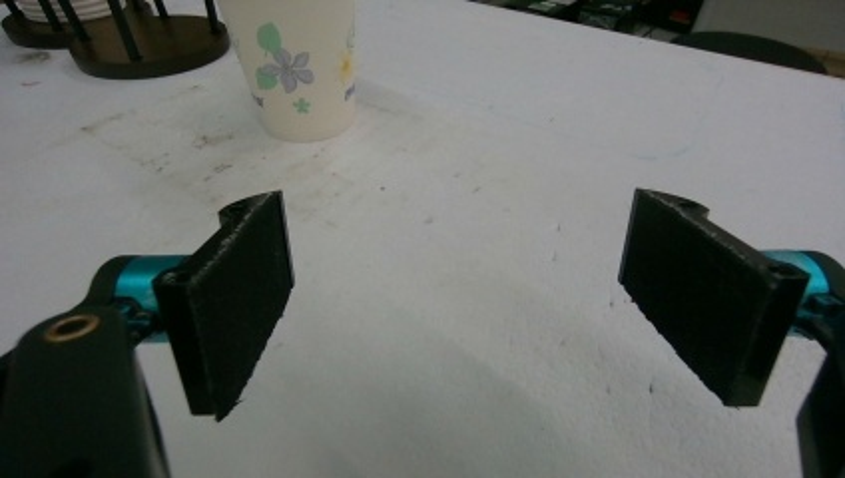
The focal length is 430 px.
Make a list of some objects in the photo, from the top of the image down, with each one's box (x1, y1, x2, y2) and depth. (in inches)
- floral paper cup: [219, 0, 355, 141]; 7.9 in
- black chair: [672, 32, 827, 76]; 36.8 in

